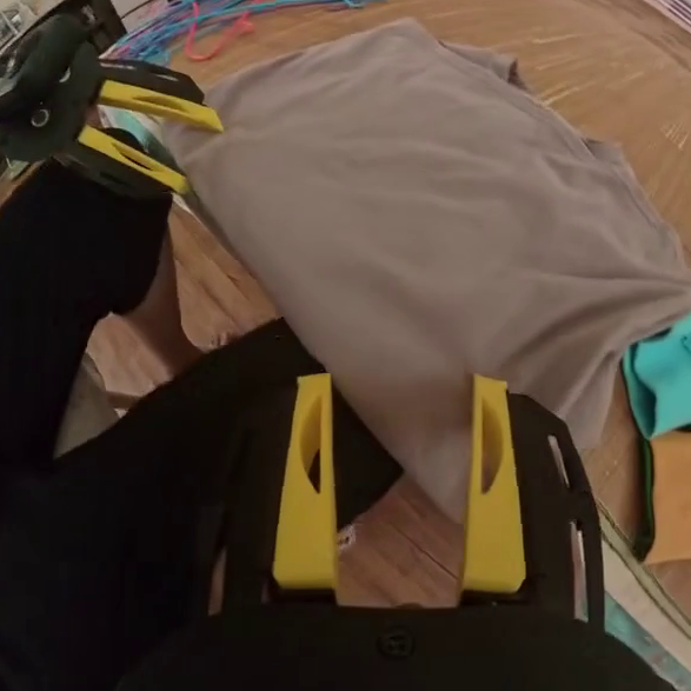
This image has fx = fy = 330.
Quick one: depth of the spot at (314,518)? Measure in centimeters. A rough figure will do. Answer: 7 centimeters
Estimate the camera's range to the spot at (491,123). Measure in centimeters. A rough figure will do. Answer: 25 centimeters
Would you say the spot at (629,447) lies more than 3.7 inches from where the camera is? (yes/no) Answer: yes
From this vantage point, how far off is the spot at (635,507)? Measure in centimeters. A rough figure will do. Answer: 16 centimeters
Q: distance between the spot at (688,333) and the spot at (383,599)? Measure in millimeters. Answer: 795 millimeters
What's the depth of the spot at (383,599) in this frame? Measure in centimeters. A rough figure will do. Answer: 63 centimeters
